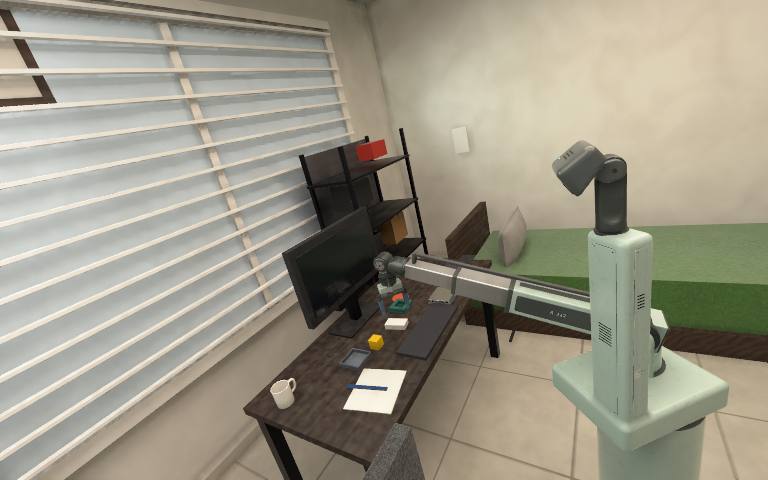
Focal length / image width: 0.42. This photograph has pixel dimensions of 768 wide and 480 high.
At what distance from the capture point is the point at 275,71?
2322 mm

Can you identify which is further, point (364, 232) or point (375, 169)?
point (375, 169)

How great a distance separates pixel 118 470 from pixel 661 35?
4273 mm

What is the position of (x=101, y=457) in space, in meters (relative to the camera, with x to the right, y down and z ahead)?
(-1.329, 1.023, 1.603)

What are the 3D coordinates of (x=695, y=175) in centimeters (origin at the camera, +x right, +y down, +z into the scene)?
(244.2, -50.6, 267.2)

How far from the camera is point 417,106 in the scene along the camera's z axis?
357.0cm

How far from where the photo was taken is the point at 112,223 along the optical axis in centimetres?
159.4

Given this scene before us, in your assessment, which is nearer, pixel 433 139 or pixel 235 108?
pixel 235 108

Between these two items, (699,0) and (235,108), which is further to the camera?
(699,0)

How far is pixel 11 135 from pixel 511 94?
3.276 metres

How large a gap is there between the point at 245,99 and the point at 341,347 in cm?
166.7

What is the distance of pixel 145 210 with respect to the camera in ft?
5.606

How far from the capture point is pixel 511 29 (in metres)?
2.898

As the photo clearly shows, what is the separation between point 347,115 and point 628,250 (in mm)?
2686

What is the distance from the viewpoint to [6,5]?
1.300m

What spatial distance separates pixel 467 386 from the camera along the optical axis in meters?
2.246

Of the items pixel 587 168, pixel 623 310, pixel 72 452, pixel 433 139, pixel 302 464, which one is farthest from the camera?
pixel 433 139

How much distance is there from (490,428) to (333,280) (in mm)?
1231

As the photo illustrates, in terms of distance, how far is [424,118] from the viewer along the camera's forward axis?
358.3 cm

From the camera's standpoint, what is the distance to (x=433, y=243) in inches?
162.98

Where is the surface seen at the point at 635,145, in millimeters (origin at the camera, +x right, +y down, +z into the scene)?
(2056, -772, 2786)

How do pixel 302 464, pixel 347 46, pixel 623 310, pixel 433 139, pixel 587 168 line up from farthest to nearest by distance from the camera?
pixel 433 139 → pixel 347 46 → pixel 302 464 → pixel 623 310 → pixel 587 168

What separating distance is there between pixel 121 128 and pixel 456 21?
279.9cm
